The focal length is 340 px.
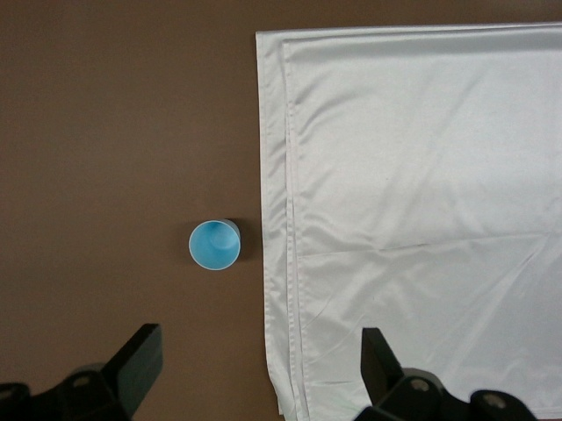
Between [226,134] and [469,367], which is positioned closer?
[226,134]

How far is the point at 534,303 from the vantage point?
24.10 inches

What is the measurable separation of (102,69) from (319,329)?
22.72 inches

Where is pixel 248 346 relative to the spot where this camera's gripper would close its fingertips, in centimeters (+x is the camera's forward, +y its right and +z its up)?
(45.4, -5.5, -17.8)

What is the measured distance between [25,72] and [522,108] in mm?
823

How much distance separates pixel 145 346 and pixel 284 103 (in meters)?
0.493

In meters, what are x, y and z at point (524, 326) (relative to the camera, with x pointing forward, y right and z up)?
(0.618, 0.441, -0.206)

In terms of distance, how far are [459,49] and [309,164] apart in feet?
1.011

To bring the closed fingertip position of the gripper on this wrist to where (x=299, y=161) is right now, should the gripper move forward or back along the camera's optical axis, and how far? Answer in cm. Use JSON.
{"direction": "forward", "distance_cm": 41.1}

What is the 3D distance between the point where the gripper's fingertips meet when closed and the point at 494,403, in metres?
0.099

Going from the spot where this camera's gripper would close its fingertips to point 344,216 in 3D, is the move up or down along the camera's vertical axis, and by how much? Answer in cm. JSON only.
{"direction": "up", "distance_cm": 5.9}

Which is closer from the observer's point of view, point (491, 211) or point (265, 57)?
point (265, 57)

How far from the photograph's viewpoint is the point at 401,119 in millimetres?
567

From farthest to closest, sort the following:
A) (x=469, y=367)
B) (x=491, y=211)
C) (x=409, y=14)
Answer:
(x=469, y=367), (x=491, y=211), (x=409, y=14)

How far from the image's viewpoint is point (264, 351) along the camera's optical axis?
619 millimetres

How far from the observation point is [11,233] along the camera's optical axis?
585mm

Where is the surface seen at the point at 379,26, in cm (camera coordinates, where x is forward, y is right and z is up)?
(54.7, 15.5, 30.4)

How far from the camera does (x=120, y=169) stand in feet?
1.887

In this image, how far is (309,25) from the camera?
54.7 cm

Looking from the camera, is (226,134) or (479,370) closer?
(226,134)

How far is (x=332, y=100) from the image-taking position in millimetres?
562

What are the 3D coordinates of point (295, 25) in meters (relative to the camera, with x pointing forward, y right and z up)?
(0.547, 0.019, 0.305)

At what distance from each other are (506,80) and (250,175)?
0.454 m

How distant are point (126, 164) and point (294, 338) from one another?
0.425 metres

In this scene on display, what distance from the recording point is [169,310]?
60.8 centimetres

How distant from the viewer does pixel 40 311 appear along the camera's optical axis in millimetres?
603

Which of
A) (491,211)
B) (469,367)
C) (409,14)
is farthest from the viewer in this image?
(469,367)
